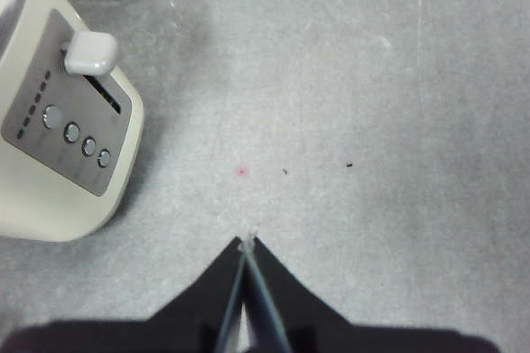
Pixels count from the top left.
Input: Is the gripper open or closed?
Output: Closed
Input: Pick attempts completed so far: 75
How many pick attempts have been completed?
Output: 75 attempts
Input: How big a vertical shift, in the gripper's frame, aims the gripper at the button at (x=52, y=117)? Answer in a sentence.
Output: The up/down move of the end effector in its own frame that lines it up with the button at (x=52, y=117) is 14 mm up.
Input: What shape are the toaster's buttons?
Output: Round
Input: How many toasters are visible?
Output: One
